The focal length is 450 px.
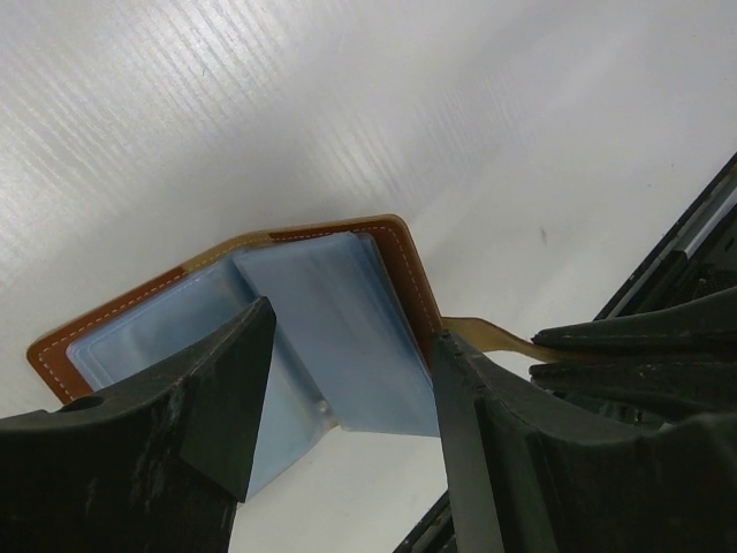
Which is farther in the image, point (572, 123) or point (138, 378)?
point (572, 123)

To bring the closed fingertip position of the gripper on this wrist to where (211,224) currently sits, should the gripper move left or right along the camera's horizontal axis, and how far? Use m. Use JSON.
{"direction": "left", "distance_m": 0.055}

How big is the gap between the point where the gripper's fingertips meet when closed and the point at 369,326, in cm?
0.9

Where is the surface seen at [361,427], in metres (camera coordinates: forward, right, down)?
(0.197, -0.005, 0.064)

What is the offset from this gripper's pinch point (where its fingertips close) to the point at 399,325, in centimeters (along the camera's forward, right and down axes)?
(0.2, 1.6, -0.4)

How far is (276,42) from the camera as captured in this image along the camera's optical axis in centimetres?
17.2

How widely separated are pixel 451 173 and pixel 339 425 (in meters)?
0.14

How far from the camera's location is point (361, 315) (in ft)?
0.51

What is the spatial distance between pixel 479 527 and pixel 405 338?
0.07 meters

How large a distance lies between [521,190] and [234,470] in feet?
0.69

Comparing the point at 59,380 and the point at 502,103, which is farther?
the point at 502,103

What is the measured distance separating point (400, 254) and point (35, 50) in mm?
128

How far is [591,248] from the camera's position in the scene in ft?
0.98

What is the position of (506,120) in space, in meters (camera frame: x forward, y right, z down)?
(0.238, 0.071, -0.086)

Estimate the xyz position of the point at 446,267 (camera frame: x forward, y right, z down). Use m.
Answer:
(0.237, 0.039, -0.007)

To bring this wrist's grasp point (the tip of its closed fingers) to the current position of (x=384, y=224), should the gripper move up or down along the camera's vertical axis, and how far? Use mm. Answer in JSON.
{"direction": "up", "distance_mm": 36}

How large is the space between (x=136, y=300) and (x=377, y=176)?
0.367ft

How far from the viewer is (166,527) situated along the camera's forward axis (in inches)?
2.91

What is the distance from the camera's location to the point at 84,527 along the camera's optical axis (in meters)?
0.06

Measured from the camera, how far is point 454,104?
8.62 inches

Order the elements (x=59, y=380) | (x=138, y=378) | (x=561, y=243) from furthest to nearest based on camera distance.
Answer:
1. (x=561, y=243)
2. (x=59, y=380)
3. (x=138, y=378)

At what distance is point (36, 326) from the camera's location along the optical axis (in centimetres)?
15.1

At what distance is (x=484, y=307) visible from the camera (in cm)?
25.8

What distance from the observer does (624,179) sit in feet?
0.99

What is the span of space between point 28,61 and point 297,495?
7.96 inches

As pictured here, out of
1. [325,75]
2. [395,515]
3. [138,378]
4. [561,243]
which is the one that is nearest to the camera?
[138,378]
